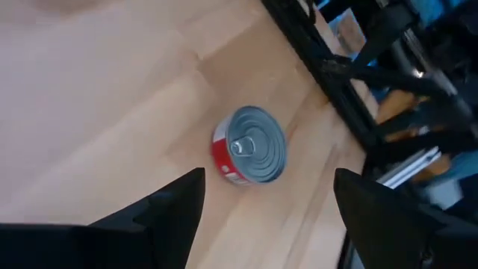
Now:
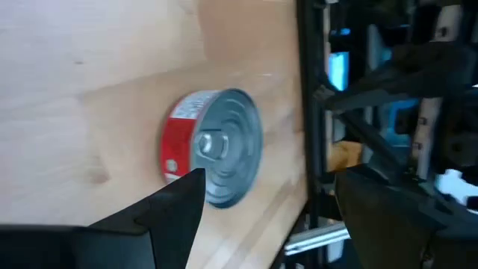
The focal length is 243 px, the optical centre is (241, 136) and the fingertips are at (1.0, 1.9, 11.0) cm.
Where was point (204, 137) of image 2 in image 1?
[235, 144]
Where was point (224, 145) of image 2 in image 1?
[252, 143]
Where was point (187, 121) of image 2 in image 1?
[221, 140]
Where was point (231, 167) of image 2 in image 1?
[265, 155]
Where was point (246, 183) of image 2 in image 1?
[281, 161]
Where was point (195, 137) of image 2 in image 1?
[230, 147]
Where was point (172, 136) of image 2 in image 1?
[217, 152]
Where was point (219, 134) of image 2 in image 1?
[245, 138]
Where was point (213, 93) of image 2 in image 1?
[230, 116]
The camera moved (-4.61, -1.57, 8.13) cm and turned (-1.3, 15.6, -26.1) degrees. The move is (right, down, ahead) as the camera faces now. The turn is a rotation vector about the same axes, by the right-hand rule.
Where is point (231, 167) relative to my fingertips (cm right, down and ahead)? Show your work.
Same point in image 1: (265, 155)
Lens distortion: small
Corrected for the turn = (265, 155) rotated by (1.3, -15.6, 26.1) degrees = (191, 144)
Disparity in x = 191 - 231 = -40 px
Pixels from centre = 191 - 241 = -50 px
Depth = (focal length * move right - pixels from centre * move ahead) / disparity = (243 * (-4.61) - (-50) * 8.13) / (-40) = (-1120.23 - (-406.5)) / (-40) = -713.73 / (-40) = 17.8 cm
Right of the camera = (x - centre x) * depth / focal length = (231 - 241) * 17.8 / 243 = -0.7 cm
Down from the camera = (y - centre y) * depth / focal length = (167 - 136) * 17.8 / 243 = 2.3 cm
From the fingertips = (right, down, depth) - fingertips = (-0.7, 2.3, 17.8) - (1.0, 1.9, 11.0) = (-1.7, 0.4, 6.8) cm
Is that point where the fingertips would close? no
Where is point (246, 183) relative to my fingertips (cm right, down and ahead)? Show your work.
Same point in image 1: (281, 161)
Lens distortion: small
Corrected for the turn = (281, 161) rotated by (1.3, -15.6, 26.1) degrees = (203, 156)
Disparity in x = 203 - 246 = -43 px
Pixels from centre = 203 - 241 = -38 px
Depth = (focal length * move right - pixels from centre * move ahead) / disparity = (243 * (-4.61) - (-38) * 8.13) / (-43) = (-1120.23 - (-308.94)) / (-43) = -811.29 / (-43) = 18.9 cm
Right of the camera = (x - centre x) * depth / focal length = (246 - 241) * 18.9 / 243 = 0.4 cm
Down from the camera = (y - centre y) * depth / focal length = (183 - 136) * 18.9 / 243 = 3.7 cm
From the fingertips = (right, down, depth) - fingertips = (0.4, 3.7, 18.9) - (1.0, 1.9, 11.0) = (-0.6, 1.8, 7.9) cm
Is that point where the fingertips would close? no
